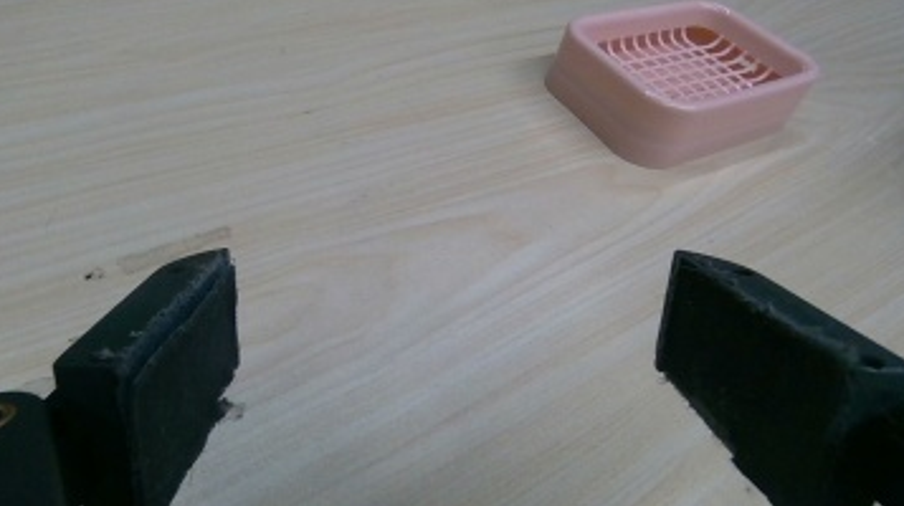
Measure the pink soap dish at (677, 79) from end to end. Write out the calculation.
Physical size: about 13.1 cm
Edge pixels: (563, 101), (811, 63)
Size in pixels = sqrt((811 - 563)^2 + (101 - 63)^2) = 251 px
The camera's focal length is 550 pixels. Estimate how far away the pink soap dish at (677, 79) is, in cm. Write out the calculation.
Depth = focal length * physical size / size in pixels = 550 * 13.1 / 251 = 28.7 cm
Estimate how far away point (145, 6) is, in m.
0.30
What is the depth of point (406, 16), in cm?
32.9
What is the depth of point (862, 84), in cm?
34.7
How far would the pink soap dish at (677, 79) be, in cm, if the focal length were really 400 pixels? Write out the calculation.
Depth = focal length * physical size / size in pixels = 400 * 13.1 / 251 = 20.9 cm
